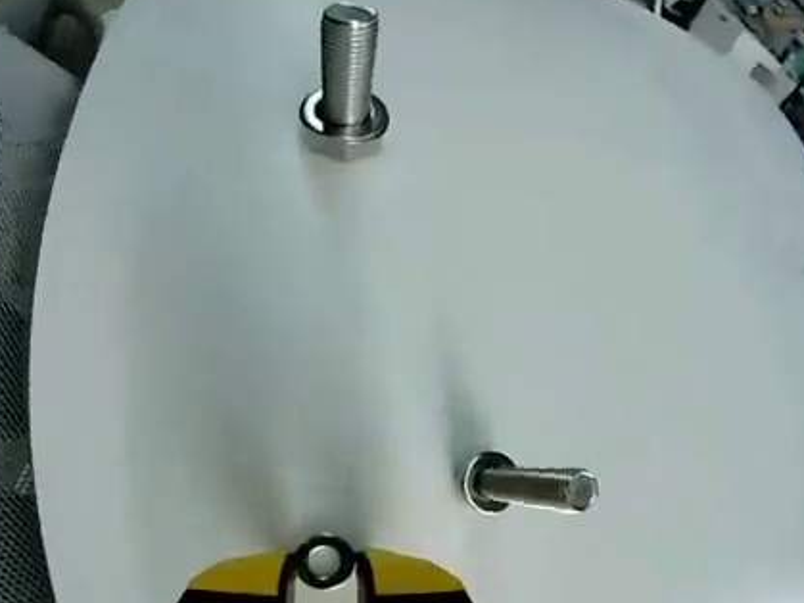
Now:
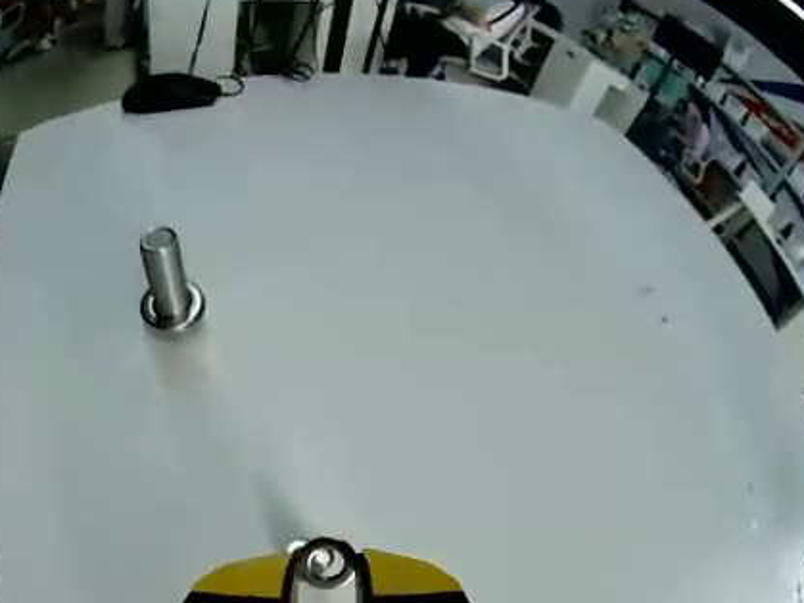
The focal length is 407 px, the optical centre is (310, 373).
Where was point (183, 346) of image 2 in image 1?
[348, 167]
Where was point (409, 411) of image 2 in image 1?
[615, 309]
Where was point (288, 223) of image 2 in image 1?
[476, 70]
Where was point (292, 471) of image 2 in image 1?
[483, 347]
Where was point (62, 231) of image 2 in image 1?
[192, 47]
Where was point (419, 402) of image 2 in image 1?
[624, 301]
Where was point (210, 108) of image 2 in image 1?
out of view
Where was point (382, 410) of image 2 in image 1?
[589, 297]
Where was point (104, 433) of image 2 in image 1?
[229, 258]
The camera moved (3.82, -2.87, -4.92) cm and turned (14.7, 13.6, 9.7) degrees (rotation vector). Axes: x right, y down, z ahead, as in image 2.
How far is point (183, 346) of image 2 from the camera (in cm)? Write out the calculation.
In image 1: (348, 167)
Lens distortion: too large to triangulate
Depth ≈ 22.3 cm
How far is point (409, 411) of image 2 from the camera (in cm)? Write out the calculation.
In image 1: (615, 309)
Lens distortion: too large to triangulate
Depth ≈ 22.2 cm
